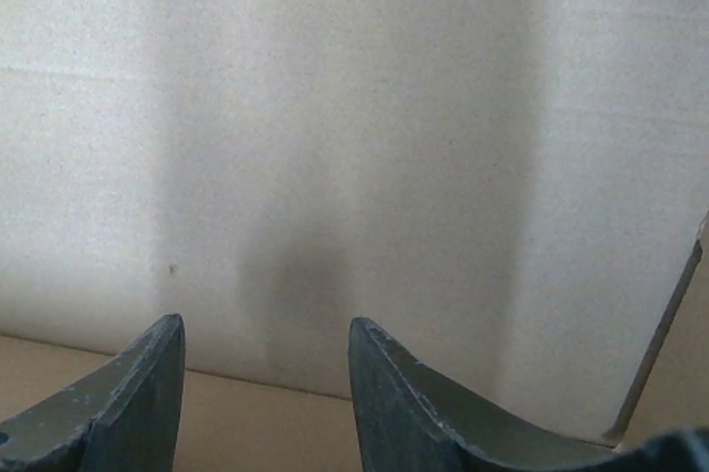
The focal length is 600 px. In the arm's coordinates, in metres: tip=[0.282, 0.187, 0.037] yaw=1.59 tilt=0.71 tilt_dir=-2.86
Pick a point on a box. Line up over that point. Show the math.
Box: pixel (80, 110)
Where the gripper would land: (286, 304)
Offset right in the picture ≈ -0.060 m
Offset up in the picture ≈ 0.056 m
Picture right, in the arm's axes = (cos(yaw), sin(yaw)) = (cos(1.59), sin(1.59)) = (-0.019, 1.000)
Picture up, in the arm's axes = (-sin(yaw), cos(yaw)) = (-1.000, -0.019)
Move = offset right × picture right + offset up × picture up = -0.060 × (-0.019, 1.000) + 0.056 × (-1.000, -0.019) = (-0.055, -0.061) m
New position = tip + move = (0.282, 0.187) + (-0.055, -0.061) = (0.227, 0.126) m
Length of the move = √((-0.055)² + (-0.061)²) = 0.082 m
Lined up before the move (within 0.02 m)? 0.082 ≥ 0.02, so no
